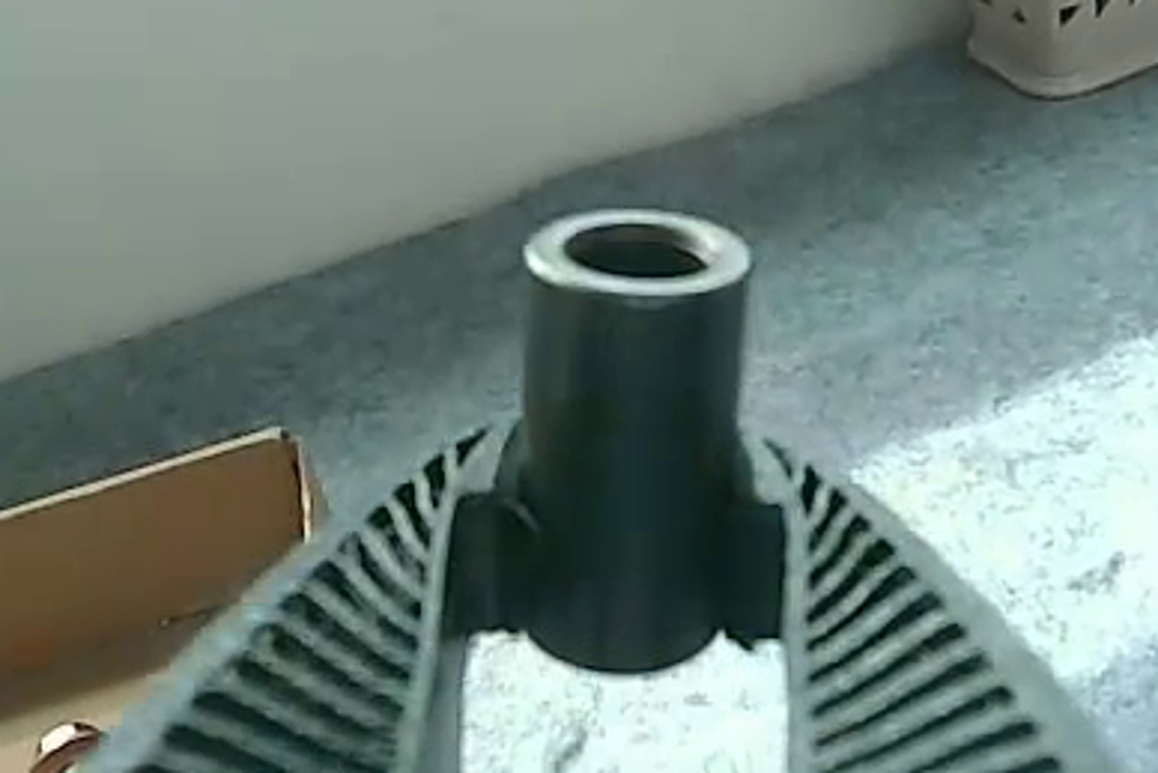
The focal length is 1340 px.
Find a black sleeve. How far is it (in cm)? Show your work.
Position in the image: (634, 380)
Opposite edges: (616, 210), (616, 673)
Apparent size = 673 - 210 = 463 px
Physical size ≈ 3.7 cm
Distance = focal length * physical size / apparent size = 1340 * 3.7 / 463 = 10.7 cm
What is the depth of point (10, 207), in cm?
47.4
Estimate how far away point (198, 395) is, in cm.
46.9
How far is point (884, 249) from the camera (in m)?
0.473
